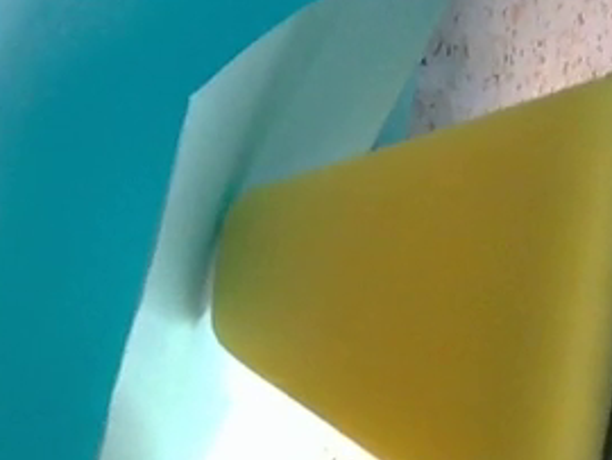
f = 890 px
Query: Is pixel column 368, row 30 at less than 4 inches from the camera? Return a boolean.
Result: false
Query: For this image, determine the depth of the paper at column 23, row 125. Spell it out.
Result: four inches
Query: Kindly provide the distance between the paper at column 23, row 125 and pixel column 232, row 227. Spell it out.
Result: one inch
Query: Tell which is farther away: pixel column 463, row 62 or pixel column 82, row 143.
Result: pixel column 463, row 62
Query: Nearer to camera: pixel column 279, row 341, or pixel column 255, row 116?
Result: pixel column 279, row 341
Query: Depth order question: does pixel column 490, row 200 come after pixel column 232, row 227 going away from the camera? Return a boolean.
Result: false
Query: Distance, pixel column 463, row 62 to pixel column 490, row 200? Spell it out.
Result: five inches
